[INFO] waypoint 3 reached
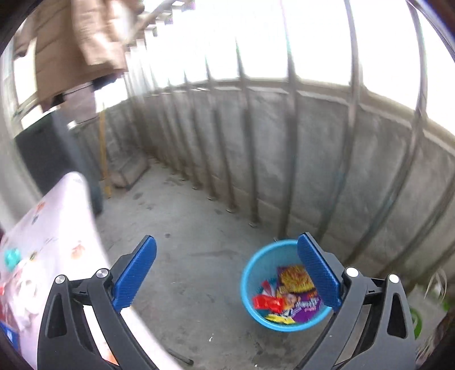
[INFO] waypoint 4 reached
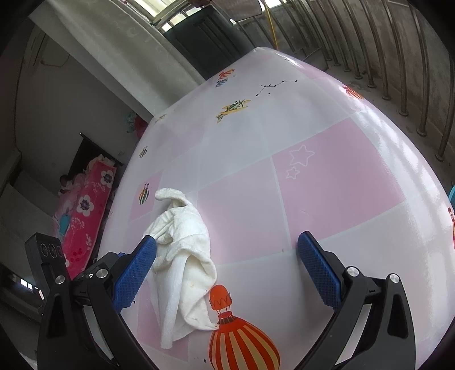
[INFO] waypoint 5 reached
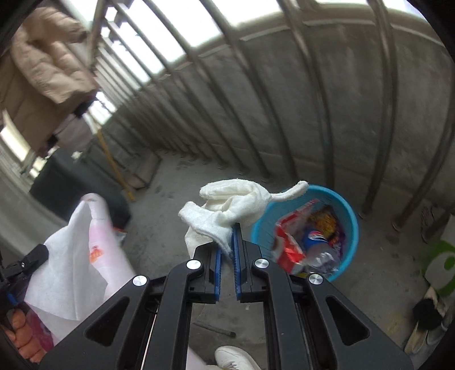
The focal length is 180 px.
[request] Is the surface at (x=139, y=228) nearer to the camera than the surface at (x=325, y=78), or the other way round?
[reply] The surface at (x=325, y=78)
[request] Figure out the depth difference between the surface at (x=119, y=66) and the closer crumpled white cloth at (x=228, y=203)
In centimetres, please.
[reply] 51 centimeters
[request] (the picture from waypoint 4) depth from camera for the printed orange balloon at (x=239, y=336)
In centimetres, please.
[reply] 9 centimeters
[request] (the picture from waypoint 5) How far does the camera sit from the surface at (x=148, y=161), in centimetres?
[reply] 134 centimeters
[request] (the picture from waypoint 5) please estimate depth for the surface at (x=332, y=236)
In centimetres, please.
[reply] 38 centimeters
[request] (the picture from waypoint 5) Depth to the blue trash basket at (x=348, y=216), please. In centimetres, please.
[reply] 32 centimeters
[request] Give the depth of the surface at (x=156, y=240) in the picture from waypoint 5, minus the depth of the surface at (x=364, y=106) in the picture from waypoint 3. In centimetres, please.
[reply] 59 centimeters
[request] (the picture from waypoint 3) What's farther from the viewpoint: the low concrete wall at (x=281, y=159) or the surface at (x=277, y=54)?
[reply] The low concrete wall at (x=281, y=159)
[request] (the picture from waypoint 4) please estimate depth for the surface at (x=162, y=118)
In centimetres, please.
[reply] 60 centimeters
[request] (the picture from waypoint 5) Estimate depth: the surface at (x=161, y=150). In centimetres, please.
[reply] 155 centimeters
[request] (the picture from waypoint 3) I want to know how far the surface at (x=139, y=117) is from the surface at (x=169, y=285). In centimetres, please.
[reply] 132 centimeters
